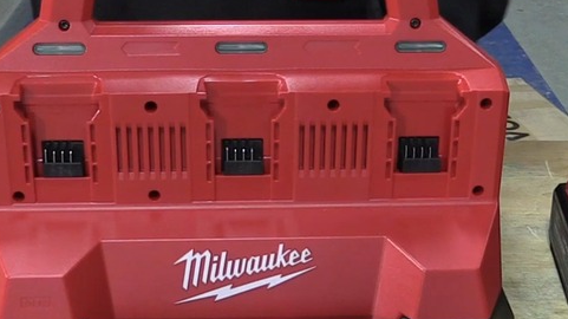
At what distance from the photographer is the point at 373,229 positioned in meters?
0.66

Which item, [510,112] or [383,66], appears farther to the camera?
[510,112]

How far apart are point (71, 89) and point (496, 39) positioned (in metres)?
2.70

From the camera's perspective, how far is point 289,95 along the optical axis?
65cm

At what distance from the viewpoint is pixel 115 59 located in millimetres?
639

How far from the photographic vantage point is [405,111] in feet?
2.16

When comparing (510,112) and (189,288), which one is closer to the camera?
(189,288)

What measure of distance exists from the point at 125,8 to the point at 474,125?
0.53 m

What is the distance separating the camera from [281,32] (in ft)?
2.14

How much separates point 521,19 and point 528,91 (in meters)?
2.07

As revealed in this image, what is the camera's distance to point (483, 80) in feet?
2.14

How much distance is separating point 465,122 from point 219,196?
19 cm

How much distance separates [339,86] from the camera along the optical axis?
2.12 ft

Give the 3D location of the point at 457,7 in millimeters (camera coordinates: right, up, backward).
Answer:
(207, 181, -1093)

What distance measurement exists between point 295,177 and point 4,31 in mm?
2926

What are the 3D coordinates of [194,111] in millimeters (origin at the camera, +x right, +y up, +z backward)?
(-64, 34, -644)

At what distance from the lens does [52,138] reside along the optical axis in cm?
65

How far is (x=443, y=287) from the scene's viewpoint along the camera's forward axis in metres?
0.64

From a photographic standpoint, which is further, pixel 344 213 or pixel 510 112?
pixel 510 112

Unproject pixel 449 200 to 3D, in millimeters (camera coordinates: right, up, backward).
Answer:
(122, -30, -680)

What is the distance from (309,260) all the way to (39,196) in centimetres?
20
